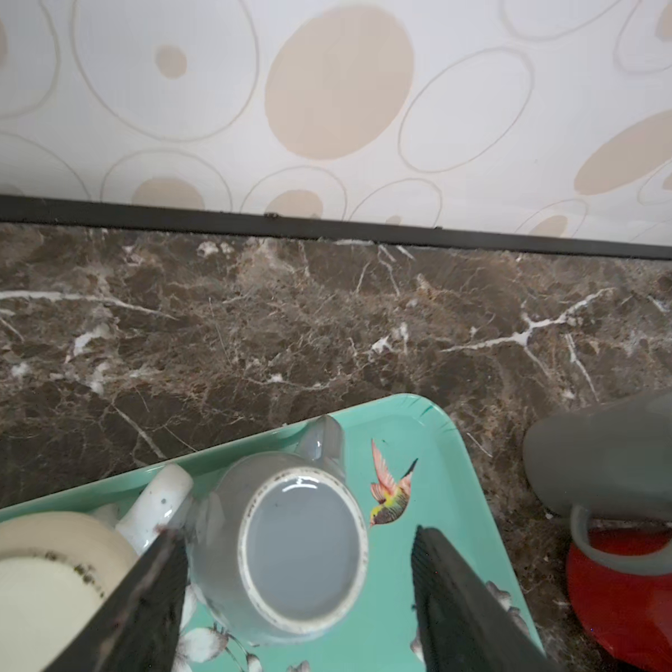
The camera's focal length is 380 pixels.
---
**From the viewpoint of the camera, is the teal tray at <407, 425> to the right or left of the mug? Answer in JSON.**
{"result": "left"}

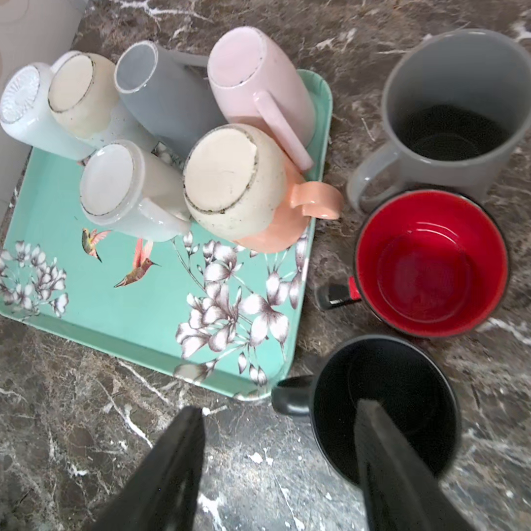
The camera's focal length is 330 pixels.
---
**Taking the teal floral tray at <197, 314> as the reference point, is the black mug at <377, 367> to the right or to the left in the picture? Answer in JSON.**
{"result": "right"}

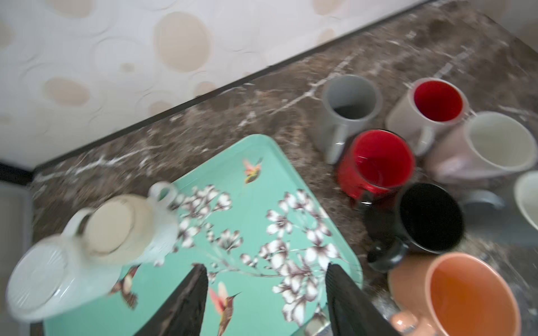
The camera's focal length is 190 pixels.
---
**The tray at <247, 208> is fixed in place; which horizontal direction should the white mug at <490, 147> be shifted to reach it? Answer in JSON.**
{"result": "left"}

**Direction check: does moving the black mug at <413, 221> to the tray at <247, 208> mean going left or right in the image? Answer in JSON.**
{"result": "left"}

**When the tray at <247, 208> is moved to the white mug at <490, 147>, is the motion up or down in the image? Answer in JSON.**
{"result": "up"}

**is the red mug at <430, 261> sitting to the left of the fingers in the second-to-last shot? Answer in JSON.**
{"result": false}

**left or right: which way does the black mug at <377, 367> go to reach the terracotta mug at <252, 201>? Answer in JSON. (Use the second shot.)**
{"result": "left"}

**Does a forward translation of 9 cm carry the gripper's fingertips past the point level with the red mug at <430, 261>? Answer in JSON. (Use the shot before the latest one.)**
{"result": false}

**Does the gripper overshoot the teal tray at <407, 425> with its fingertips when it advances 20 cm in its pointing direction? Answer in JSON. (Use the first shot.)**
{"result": true}

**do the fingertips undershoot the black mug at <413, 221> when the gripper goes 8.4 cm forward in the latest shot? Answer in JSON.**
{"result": true}

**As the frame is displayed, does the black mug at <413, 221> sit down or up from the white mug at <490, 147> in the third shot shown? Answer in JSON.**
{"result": "down"}

